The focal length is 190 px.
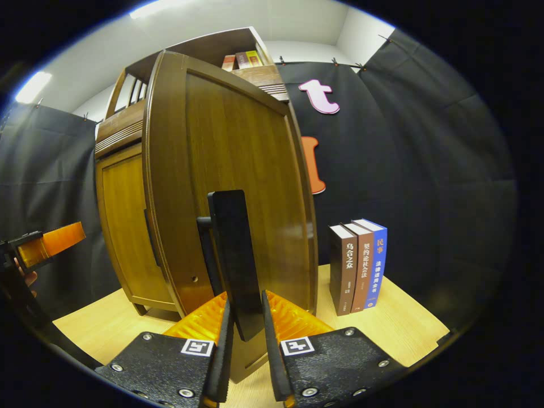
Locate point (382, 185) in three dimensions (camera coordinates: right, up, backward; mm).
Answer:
(583, 109, -813)

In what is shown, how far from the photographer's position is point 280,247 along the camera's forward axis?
0.27 m

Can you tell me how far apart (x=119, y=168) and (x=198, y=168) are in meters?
0.38

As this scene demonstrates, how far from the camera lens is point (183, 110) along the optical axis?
0.15 metres

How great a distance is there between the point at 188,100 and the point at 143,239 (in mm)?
393

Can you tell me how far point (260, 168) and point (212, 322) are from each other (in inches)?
8.61

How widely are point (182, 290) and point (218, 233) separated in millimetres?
86

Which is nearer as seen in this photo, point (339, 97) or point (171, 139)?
point (171, 139)

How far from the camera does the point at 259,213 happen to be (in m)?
0.24

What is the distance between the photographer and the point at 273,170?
280 millimetres

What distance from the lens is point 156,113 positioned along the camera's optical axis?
0.12m

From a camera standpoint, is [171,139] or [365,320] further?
[365,320]

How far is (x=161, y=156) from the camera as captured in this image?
0.435ft

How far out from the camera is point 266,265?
0.24 meters

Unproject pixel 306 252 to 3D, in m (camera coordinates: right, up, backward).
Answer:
(0.074, -0.112, -0.358)

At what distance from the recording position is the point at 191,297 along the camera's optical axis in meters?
0.14

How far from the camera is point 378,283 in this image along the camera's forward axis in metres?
0.38

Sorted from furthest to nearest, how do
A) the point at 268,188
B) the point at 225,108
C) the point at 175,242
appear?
the point at 268,188, the point at 225,108, the point at 175,242

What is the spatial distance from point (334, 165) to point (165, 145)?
0.83m

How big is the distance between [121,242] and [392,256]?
3.971 ft

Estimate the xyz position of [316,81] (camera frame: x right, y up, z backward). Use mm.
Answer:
(303, 810, -817)

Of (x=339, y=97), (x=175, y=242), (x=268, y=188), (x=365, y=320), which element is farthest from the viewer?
(x=339, y=97)

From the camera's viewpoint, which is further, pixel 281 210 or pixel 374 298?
pixel 374 298
